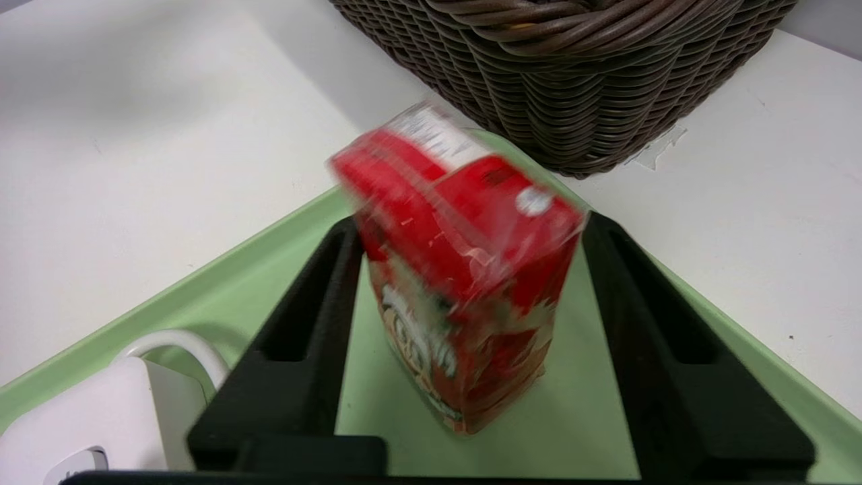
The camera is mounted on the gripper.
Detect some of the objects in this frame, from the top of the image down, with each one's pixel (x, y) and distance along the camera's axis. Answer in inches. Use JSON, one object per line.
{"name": "brown wicker basket", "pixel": [580, 86], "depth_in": 5.1}
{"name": "white plastic device", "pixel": [136, 413], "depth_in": 5.2}
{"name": "green tray", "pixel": [572, 423], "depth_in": 5.5}

